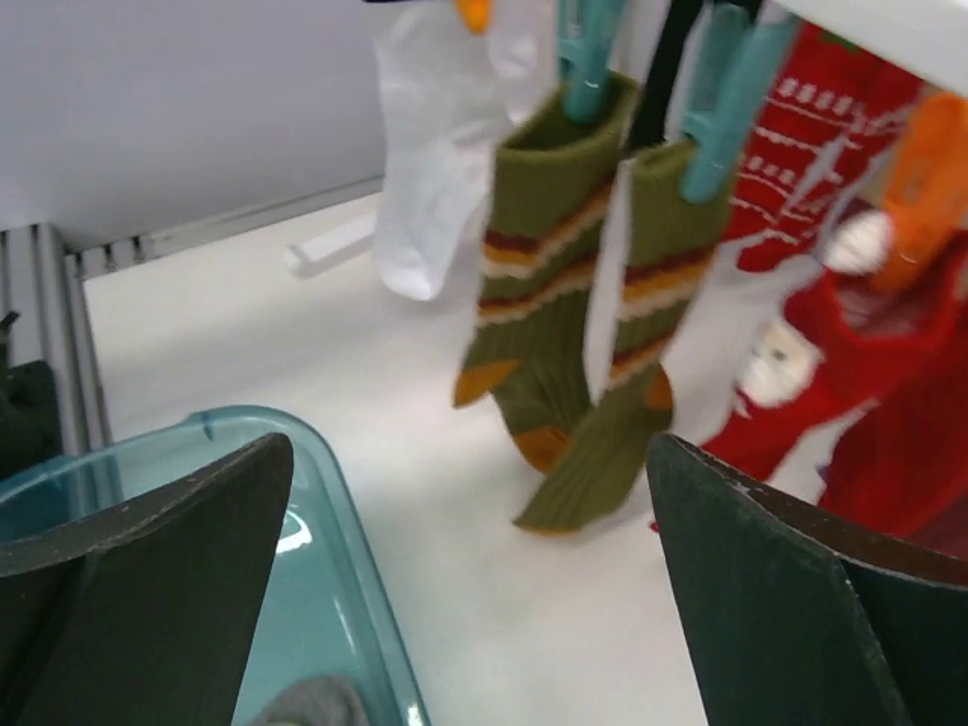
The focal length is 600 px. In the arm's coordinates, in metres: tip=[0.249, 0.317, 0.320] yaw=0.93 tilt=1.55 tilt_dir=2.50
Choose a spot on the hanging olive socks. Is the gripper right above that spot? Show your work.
Hanging olive socks: pixel (567, 227)
Where the gripper would land: (449, 700)
Error right in the picture ≈ 0.041 m
Error up in the picture ≈ 0.132 m
Picture right, in the arm's axes = (cos(yaw), sin(yaw)) = (cos(0.93), sin(0.93)) = (0.598, 0.802)
Picture up, in the arm's axes = (-sin(yaw), cos(yaw)) = (-0.802, 0.598)
Move = error right × picture right + error up × picture up = 0.041 × (0.598, 0.802) + 0.132 × (-0.802, 0.598) = (-0.081, 0.112) m
New position = tip + move = (0.249, 0.317) + (-0.081, 0.112) = (0.168, 0.429) m
Length of the move = √((-0.081)² + 0.112²) = 0.138 m
Lined up (within 0.02 m)? 0.138 ≥ 0.02, so no
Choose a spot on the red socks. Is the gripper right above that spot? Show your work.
Red socks: pixel (847, 348)
Where the gripper would land: (449, 700)
Error right in the picture ≈ 0.120 m
Error up in the picture ≈ 0.047 m
Picture right, in the arm's axes = (cos(yaw), sin(yaw)) = (cos(0.93), sin(0.93)) = (0.598, 0.802)
Picture up, in the arm's axes = (-sin(yaw), cos(yaw)) = (-0.802, 0.598)
Move = error right × picture right + error up × picture up = 0.120 × (0.598, 0.802) + 0.047 × (-0.802, 0.598) = (0.034, 0.124) m
New position = tip + move = (0.249, 0.317) + (0.034, 0.124) = (0.283, 0.441) m
Length of the move = √(0.034² + 0.124²) = 0.129 m
Lined up (within 0.02 m)? 0.129 ≥ 0.02, so no
